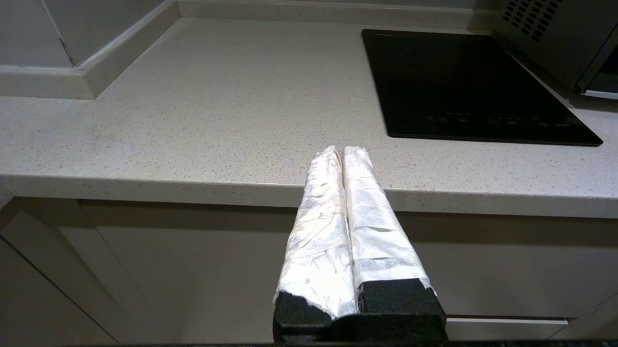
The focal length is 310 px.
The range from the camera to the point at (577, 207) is 399 mm.
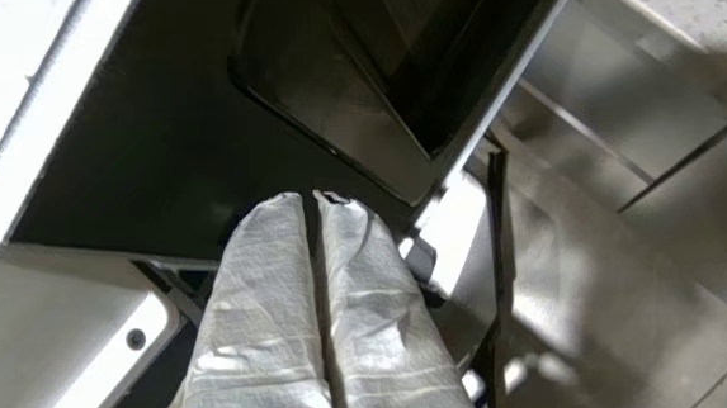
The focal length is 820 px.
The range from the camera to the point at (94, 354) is 378 mm.
